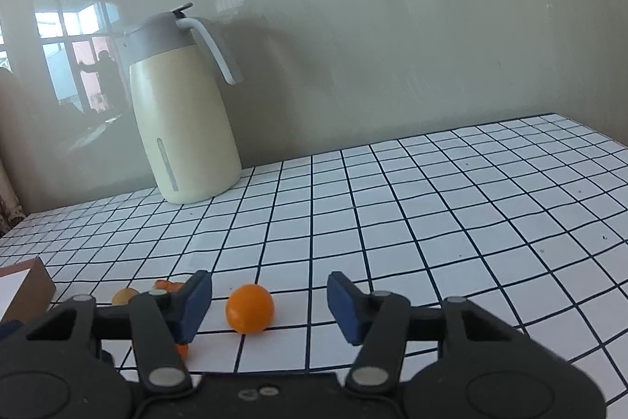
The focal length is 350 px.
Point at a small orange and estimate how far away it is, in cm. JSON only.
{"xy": [248, 307], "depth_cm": 22.7}
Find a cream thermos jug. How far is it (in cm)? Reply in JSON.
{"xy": [179, 107], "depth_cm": 44.3}
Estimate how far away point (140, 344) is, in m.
0.066
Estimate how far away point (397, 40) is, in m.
0.490
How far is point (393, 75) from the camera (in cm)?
51.5
